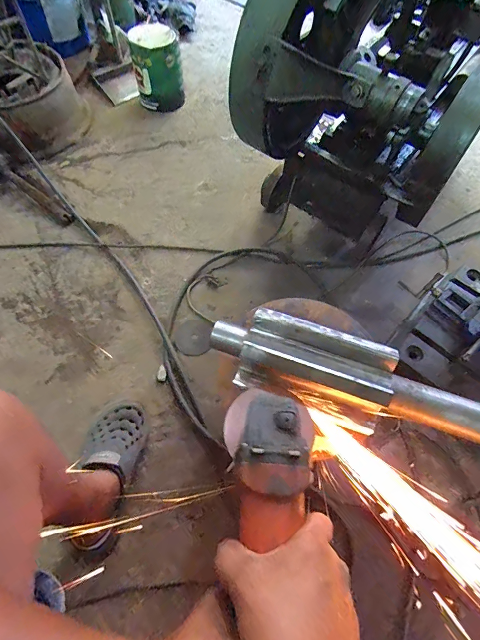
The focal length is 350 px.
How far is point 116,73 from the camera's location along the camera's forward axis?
1383 mm

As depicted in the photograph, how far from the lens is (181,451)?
753 mm

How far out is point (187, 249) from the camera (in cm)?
99.9

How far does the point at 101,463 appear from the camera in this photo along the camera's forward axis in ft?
2.024

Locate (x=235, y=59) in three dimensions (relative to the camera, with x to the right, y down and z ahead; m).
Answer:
(-0.008, -0.418, 0.559)

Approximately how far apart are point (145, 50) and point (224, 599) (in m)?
1.475

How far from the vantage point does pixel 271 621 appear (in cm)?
22.4

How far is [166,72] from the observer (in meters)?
1.208

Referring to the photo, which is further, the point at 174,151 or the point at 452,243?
the point at 174,151

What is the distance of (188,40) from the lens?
61.71 inches

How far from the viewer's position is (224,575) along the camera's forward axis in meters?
0.253

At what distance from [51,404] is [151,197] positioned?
0.661 meters

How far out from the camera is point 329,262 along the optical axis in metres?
1.008

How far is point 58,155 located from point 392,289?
3.840 feet

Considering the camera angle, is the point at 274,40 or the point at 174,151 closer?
the point at 274,40

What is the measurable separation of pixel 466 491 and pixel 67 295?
40.48 inches

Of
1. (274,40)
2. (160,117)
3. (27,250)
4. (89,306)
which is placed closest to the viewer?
(274,40)

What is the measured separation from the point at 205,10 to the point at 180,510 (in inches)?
81.48

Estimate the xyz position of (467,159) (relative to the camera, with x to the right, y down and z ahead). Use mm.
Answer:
(866, -611, 1324)

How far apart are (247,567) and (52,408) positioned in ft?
2.214

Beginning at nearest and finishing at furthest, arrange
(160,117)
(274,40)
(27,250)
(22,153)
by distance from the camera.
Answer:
(274,40) < (27,250) < (22,153) < (160,117)

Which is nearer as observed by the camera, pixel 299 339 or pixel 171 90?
pixel 299 339

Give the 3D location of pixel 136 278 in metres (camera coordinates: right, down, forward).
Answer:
(-0.282, -0.113, 0.945)
